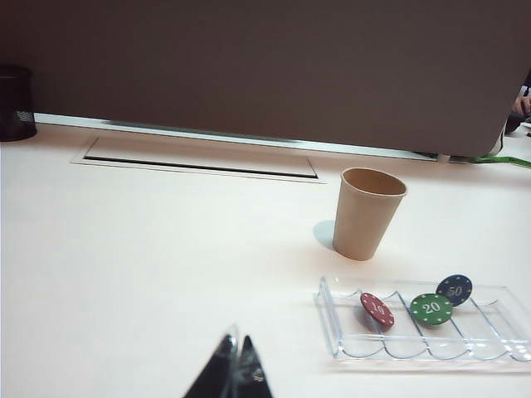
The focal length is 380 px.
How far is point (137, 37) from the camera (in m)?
0.599
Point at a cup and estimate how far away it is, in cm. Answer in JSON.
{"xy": [371, 194], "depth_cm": 39.5}
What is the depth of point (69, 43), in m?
0.590
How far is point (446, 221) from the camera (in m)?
0.568
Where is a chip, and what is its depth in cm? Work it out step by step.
Location: (456, 288)
Opposite edges: (448, 298), (464, 276)
Apparent size = √((464 − 448)² + (298 − 276)²) = 27 px
Physical size ≈ 2.8 cm
Depth = focal length × physical size / apparent size = 380 × 2.8 / 27 = 39.4 cm
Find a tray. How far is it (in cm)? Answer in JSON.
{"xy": [487, 329], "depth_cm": 37.1}
